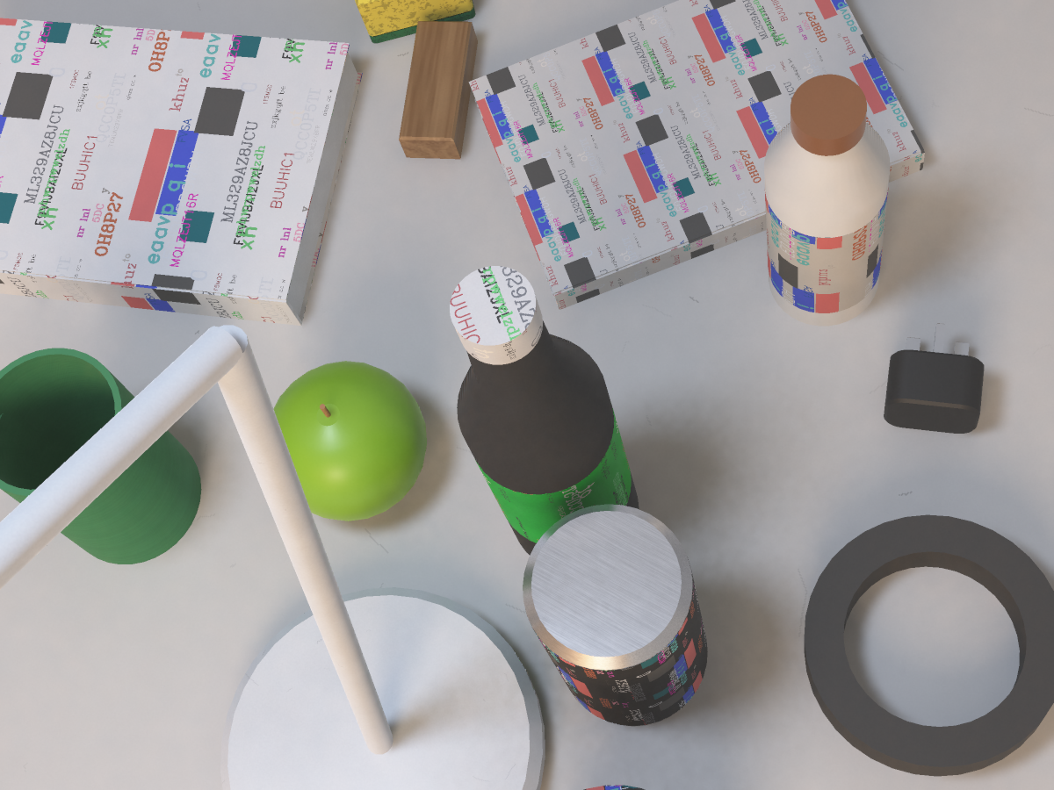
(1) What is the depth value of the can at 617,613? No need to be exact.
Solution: around 0.65 m
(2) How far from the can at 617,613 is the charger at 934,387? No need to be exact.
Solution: around 0.20 m
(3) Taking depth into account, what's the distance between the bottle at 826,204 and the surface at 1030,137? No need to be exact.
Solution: around 0.18 m
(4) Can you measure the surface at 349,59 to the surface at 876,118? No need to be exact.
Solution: around 0.27 m
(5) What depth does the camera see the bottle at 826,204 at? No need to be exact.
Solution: around 0.70 m
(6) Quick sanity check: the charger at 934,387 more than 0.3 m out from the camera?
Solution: yep
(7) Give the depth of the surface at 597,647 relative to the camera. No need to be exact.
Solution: around 0.64 m
